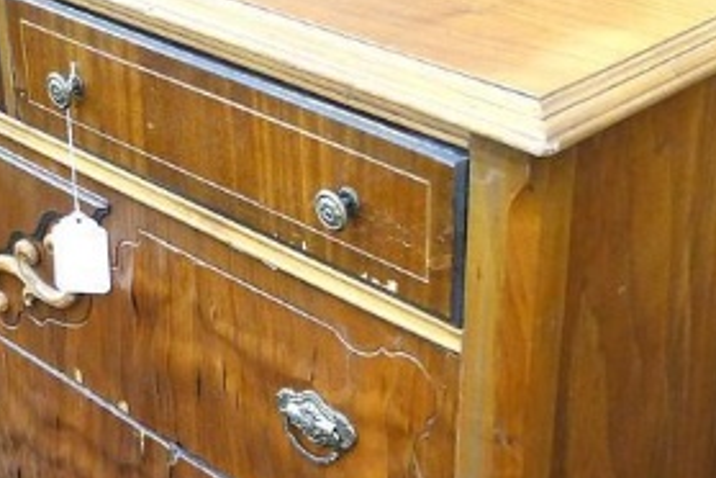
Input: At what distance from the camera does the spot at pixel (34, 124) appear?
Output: 189 centimeters
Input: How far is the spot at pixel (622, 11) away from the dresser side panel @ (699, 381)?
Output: 34 centimeters
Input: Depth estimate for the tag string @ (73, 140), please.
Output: 186 centimeters
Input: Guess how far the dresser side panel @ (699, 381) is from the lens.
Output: 180 centimeters
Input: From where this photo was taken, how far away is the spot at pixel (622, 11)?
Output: 161 centimeters
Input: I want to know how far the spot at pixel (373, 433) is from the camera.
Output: 174 centimeters
